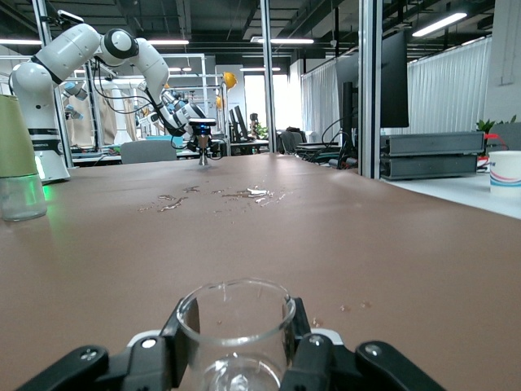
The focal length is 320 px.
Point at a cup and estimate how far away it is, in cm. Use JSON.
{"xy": [241, 350], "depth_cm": 11.8}
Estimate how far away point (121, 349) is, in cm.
21.7
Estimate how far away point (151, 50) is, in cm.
126.2
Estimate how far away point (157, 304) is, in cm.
27.5
